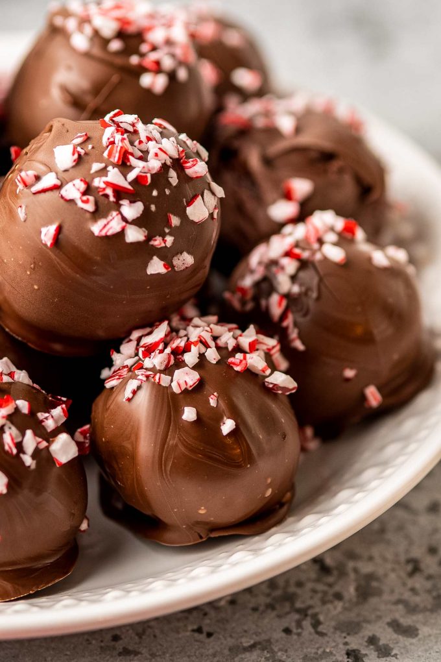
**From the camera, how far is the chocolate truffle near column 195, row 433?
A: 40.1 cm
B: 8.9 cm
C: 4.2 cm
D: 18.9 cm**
D: 18.9 cm

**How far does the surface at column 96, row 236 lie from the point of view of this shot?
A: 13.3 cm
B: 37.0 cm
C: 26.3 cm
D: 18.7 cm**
D: 18.7 cm

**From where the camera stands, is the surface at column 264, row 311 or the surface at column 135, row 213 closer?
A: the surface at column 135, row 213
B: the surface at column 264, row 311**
A: the surface at column 135, row 213

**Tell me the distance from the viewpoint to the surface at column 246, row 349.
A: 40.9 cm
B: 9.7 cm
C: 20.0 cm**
C: 20.0 cm

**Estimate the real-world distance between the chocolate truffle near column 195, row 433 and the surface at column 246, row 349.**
1.8 cm

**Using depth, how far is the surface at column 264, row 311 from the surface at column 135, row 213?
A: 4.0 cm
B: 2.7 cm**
A: 4.0 cm

